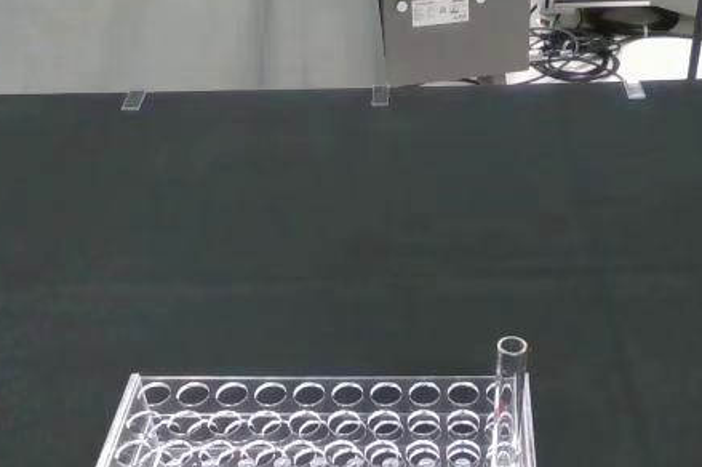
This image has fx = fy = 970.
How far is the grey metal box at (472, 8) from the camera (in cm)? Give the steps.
Actual span ≈ 29.1 cm
Edges: (382, 8), (528, 8)
Span in pixels = 528 - 382 = 146 px
Distance from the camera = focal length × actual span / span in pixels = 970 × 29.1 / 146 = 193.3 cm
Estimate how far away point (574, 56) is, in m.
2.60
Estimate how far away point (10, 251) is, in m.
0.83
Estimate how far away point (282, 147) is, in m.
0.96
